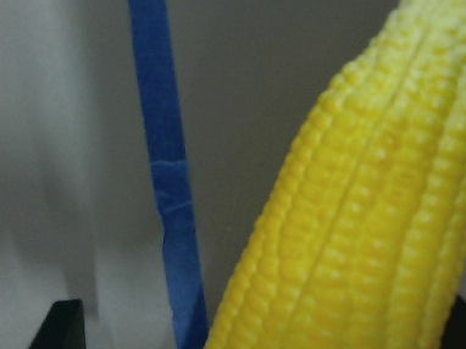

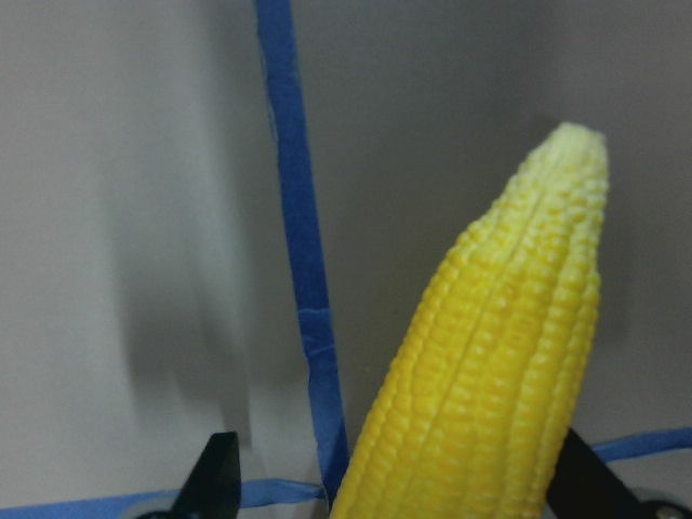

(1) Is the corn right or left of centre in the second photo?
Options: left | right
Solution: right
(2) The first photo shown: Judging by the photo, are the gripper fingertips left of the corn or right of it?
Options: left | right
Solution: left
